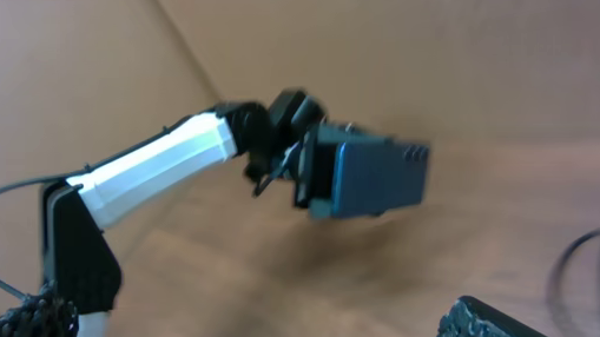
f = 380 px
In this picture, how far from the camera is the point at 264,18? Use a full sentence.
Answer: In this image, the depth of the point at 264,18 is roughly 78.8 cm.
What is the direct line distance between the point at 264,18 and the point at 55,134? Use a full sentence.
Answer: The vector from the point at 264,18 to the point at 55,134 has a length of 54.3 cm.
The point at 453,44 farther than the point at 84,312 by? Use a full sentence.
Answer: Depth-wise, the point at 453,44 exceeds the point at 84,312 by 25.4 cm.
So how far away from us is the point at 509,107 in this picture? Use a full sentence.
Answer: The point at 509,107 appears at a camera distance of 61.9 cm.
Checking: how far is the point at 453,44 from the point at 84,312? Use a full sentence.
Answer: The point at 453,44 and the point at 84,312 are 60.2 cm apart.
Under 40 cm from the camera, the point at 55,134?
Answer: no
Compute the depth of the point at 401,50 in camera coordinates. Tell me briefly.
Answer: The point at 401,50 is at a depth of 65.7 cm.
